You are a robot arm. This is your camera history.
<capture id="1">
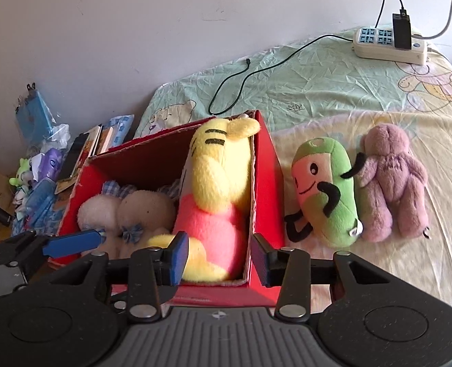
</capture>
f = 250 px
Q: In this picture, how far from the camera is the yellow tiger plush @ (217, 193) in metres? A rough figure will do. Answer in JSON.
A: {"value_m": 0.20}
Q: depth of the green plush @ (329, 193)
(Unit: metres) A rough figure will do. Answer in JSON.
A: {"value_m": 0.24}
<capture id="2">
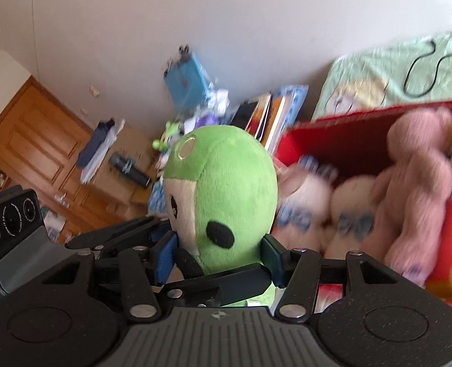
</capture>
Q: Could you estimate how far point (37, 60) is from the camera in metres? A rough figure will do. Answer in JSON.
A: {"value_m": 1.42}
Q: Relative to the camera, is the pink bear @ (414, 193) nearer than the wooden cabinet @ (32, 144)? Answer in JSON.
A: {"value": true}
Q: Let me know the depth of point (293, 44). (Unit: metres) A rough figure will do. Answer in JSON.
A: {"value_m": 0.62}
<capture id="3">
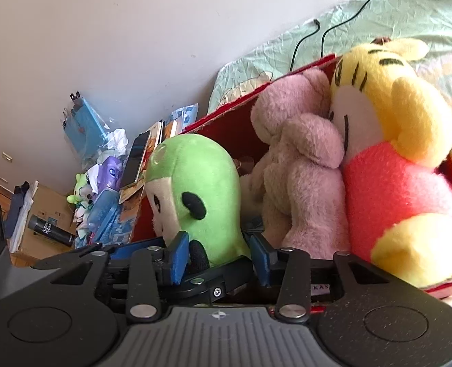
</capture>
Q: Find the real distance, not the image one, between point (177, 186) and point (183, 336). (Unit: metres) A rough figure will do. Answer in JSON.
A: {"value_m": 0.13}
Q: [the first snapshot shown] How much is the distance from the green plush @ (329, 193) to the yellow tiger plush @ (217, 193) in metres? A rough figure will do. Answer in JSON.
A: {"value_m": 0.12}
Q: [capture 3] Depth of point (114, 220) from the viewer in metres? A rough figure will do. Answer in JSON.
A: {"value_m": 0.65}
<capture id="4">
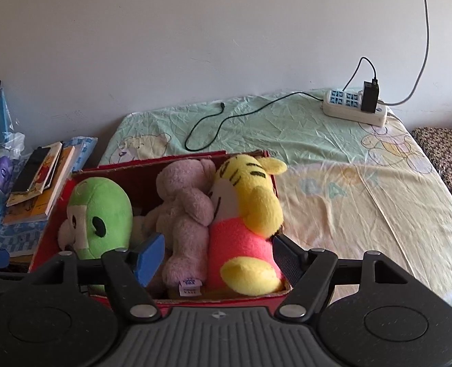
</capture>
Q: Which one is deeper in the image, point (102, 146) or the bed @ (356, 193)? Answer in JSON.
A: {"value": "point (102, 146)"}
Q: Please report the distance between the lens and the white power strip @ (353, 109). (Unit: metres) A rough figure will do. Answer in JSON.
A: {"value_m": 0.55}
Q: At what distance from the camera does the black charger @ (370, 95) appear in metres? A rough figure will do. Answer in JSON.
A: {"value_m": 0.50}
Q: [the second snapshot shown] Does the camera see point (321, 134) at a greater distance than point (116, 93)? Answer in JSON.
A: {"value": false}
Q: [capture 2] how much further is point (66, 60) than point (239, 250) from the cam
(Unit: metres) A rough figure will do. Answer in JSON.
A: {"value_m": 1.13}
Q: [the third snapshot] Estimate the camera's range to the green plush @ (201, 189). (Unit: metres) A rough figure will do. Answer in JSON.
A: {"value_m": 0.18}
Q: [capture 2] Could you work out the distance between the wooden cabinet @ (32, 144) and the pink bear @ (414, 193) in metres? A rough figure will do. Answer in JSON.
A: {"value_m": 2.60}
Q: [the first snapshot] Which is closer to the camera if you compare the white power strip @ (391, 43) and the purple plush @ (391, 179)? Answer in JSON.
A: {"value": "purple plush"}
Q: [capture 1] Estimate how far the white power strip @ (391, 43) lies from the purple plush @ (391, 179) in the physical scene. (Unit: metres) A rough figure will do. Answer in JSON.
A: {"value_m": 0.35}
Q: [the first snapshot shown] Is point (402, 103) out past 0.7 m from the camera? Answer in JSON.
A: {"value": false}
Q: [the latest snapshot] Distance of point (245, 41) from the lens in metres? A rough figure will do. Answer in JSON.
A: {"value_m": 0.58}
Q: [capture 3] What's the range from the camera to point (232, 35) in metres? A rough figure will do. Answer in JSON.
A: {"value_m": 0.56}
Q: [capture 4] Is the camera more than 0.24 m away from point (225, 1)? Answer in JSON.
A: {"value": true}
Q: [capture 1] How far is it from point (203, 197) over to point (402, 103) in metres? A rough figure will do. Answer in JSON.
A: {"value_m": 0.38}
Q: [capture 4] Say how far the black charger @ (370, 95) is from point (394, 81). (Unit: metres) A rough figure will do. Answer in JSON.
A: {"value_m": 0.28}
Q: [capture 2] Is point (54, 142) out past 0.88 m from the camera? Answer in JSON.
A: {"value": true}
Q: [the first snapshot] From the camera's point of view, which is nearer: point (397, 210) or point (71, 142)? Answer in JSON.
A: {"value": "point (397, 210)"}
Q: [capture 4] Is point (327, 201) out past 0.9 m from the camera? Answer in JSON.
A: {"value": false}
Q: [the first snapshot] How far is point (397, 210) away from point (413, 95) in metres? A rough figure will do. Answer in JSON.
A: {"value_m": 0.24}
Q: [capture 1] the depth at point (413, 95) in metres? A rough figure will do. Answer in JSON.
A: {"value_m": 0.34}
